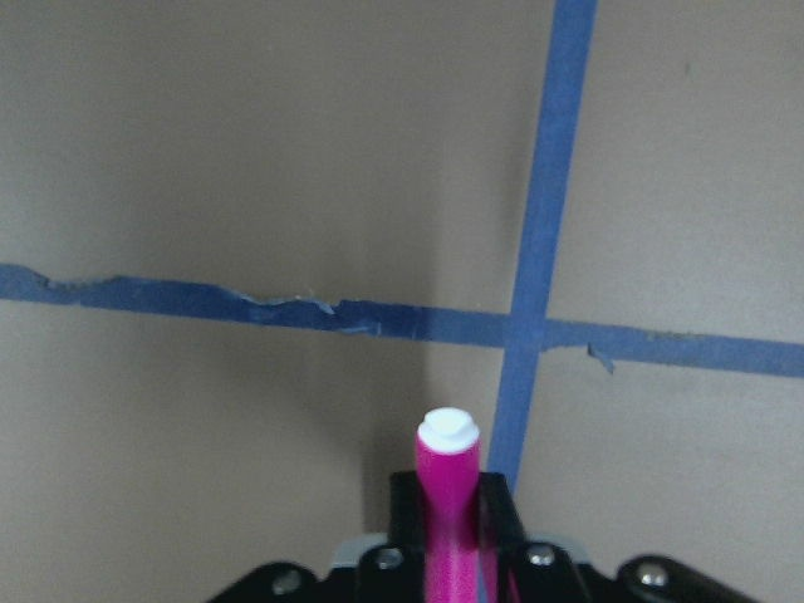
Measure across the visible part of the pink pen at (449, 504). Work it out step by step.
Actual size ≈ 1.3 cm
Edges: (425, 505), (476, 504)
Size in pixels = √((476 - 425)² + (505 - 504)²) = 51 px
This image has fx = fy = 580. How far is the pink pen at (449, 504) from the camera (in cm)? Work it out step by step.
Depth = focal length × actual size / size in pixels = 580 × 1.3 / 51 = 14.8 cm
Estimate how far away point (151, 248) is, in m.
0.152
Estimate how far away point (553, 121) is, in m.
0.142
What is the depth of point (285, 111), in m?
0.142
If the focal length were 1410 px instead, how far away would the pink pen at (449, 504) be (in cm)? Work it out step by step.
Depth = focal length × actual size / size in pixels = 1410 × 1.3 / 51 = 35.9 cm
